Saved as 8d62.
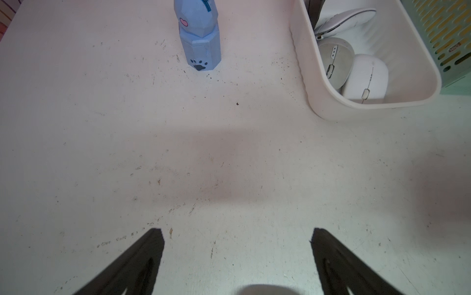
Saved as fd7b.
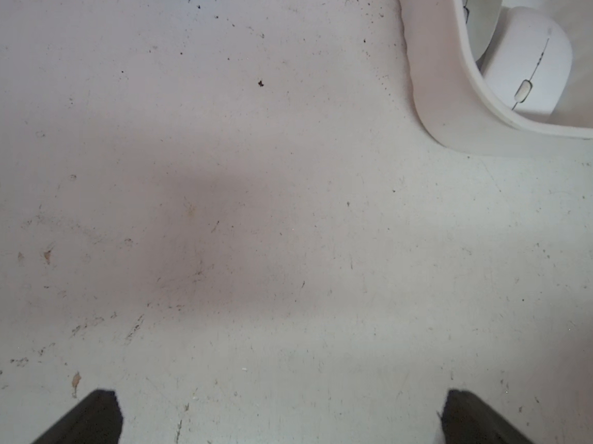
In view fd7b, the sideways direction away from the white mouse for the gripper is left.
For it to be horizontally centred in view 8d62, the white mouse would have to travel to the left.
